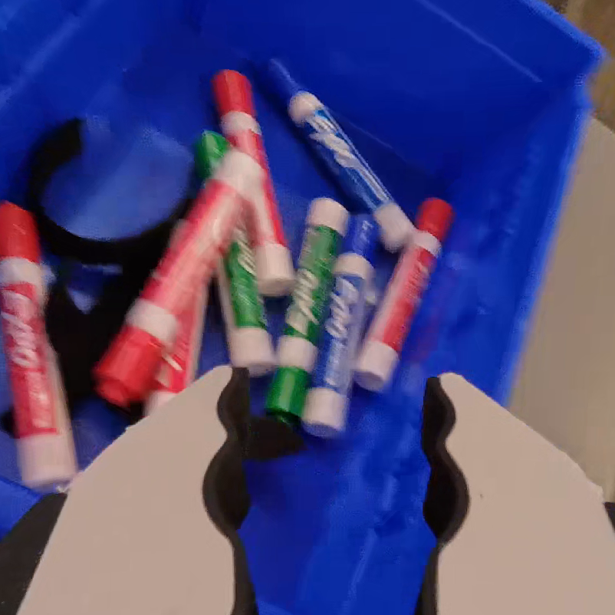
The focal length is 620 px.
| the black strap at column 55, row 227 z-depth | 27.2 cm |
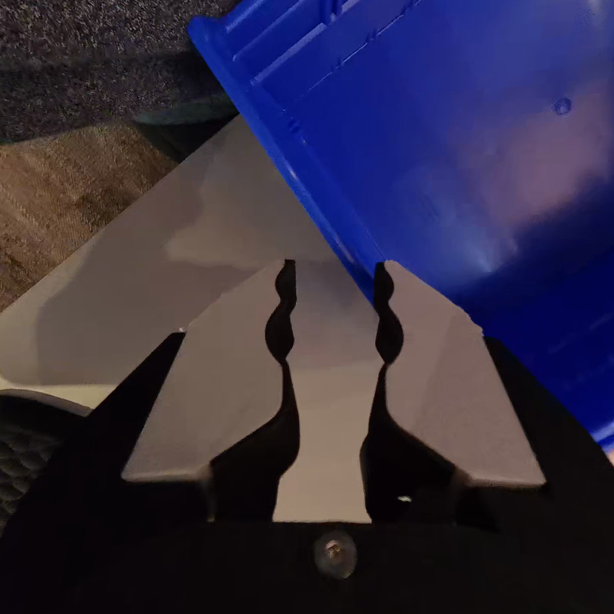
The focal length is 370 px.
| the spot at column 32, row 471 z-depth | 27.3 cm |
